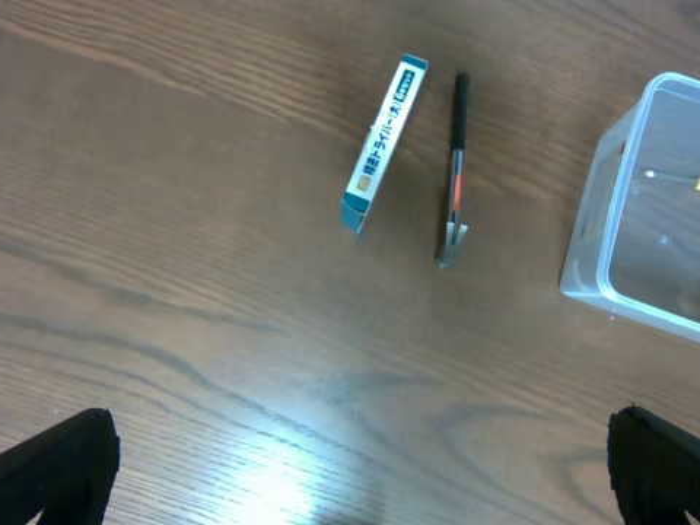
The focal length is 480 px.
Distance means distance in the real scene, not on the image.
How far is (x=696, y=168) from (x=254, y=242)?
0.425m

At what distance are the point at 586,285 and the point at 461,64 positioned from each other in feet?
0.788

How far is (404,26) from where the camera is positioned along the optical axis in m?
0.458

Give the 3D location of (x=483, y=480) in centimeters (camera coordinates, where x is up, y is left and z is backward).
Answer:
(-18.8, -11.5, -40.1)

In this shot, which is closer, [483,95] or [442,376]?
[442,376]

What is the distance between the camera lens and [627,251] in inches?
16.75

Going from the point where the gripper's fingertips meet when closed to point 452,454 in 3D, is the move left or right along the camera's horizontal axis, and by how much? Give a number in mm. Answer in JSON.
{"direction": "right", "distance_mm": 85}

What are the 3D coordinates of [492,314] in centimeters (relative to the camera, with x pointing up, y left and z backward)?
(-4.7, -12.8, -42.0)

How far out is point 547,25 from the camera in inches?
18.02

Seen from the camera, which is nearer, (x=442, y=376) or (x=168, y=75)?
(x=442, y=376)

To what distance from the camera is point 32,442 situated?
0.249 feet

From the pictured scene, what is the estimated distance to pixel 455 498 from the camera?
399mm

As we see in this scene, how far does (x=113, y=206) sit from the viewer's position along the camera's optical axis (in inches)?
17.13

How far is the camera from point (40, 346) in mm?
419

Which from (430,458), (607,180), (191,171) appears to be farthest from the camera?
(191,171)

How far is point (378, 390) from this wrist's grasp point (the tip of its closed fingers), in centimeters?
32.7

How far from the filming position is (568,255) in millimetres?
424

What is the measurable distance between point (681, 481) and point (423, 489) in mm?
371

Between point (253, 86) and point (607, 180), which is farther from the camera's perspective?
point (253, 86)

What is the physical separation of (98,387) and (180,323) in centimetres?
8.6

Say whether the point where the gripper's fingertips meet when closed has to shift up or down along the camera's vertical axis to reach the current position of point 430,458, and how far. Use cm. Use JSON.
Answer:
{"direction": "down", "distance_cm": 13.5}

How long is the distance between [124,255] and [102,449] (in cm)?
38.0

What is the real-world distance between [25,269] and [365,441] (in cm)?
33.3

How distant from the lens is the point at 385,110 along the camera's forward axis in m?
0.366

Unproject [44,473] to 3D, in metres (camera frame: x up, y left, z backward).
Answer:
(-0.030, 0.044, -0.070)

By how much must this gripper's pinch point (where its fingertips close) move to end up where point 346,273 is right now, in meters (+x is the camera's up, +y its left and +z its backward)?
(0.024, 0.007, -0.331)

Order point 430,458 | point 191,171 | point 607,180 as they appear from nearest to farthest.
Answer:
point 607,180
point 430,458
point 191,171
